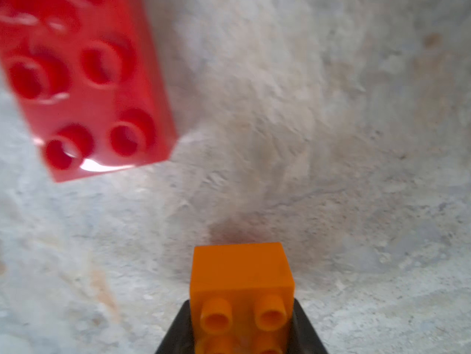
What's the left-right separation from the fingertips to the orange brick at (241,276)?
Just about 1 millimetre to the right.

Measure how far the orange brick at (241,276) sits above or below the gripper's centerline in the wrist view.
Offset is 24 millimetres up.

